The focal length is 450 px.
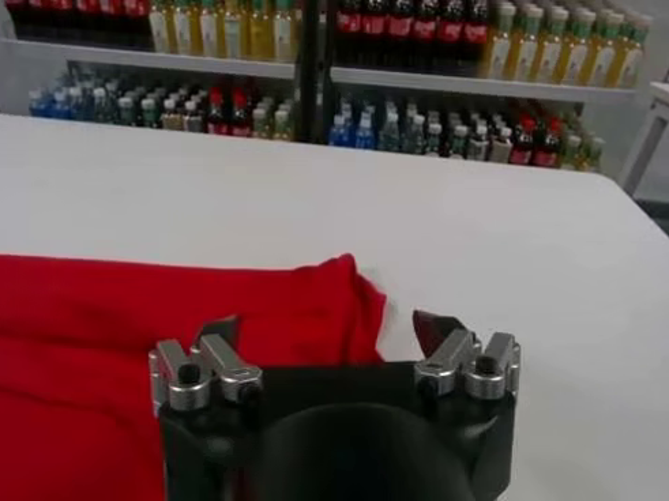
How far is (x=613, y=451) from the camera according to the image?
27.3 centimetres

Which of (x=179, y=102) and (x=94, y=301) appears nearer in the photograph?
(x=94, y=301)

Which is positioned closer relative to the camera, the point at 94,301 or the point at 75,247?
the point at 94,301

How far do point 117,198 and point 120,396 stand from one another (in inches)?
10.72

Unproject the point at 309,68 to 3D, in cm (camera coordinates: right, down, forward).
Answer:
(-6.8, -50.7, 126.3)

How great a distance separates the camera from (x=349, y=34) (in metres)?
1.300

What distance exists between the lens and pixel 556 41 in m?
1.249

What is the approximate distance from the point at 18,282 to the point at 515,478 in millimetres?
387

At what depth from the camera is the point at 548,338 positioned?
351 millimetres

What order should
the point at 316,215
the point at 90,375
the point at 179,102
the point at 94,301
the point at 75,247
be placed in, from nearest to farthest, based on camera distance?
the point at 90,375 < the point at 94,301 < the point at 75,247 < the point at 316,215 < the point at 179,102

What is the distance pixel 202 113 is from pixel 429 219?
3.826 ft

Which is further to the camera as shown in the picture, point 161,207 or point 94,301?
point 161,207

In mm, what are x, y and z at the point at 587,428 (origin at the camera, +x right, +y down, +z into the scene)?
(163, 114, 286)

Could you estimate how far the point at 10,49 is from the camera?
1.372m

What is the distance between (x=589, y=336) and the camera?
0.355m

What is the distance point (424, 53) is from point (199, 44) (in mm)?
664

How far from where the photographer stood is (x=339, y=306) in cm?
34.3

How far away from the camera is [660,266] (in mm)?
443

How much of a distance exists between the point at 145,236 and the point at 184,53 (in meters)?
1.115

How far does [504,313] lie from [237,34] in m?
1.237

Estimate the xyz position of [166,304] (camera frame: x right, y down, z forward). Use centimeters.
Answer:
(-13.0, 4.2, 35.1)

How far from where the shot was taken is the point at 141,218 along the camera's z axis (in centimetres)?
45.6

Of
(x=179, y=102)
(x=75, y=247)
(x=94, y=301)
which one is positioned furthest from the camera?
(x=179, y=102)
